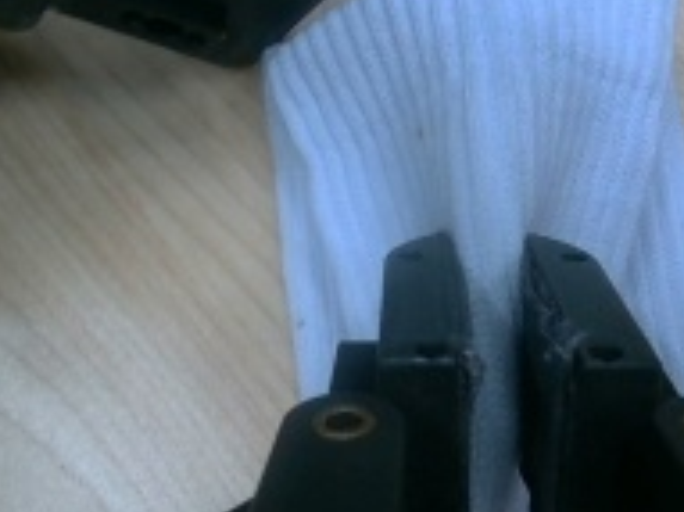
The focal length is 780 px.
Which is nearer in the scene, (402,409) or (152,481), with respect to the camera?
(402,409)

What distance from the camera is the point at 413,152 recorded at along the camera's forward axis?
4.22 inches

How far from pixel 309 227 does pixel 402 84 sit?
26 millimetres

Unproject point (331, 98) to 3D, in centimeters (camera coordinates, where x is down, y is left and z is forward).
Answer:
(-2.3, 0.1, 11.6)

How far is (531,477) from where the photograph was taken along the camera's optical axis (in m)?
0.085

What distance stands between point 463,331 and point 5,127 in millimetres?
108

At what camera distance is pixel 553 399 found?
0.252 ft

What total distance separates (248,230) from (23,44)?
0.196ft

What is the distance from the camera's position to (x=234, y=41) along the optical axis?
0.128 m

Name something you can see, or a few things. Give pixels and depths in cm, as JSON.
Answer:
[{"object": "white ribbed sock", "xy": [510, 69], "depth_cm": 10.2}]

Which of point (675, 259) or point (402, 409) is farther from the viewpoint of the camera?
point (675, 259)

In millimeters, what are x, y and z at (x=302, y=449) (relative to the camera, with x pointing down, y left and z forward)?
(17, 3, 67)

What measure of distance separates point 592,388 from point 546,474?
0.040 ft

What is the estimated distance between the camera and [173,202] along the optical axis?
141 millimetres

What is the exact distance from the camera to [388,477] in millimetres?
63

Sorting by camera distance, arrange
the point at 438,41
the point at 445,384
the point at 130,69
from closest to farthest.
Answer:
1. the point at 445,384
2. the point at 438,41
3. the point at 130,69

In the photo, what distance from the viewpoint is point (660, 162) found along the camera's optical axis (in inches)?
5.10

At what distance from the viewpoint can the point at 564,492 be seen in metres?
0.075
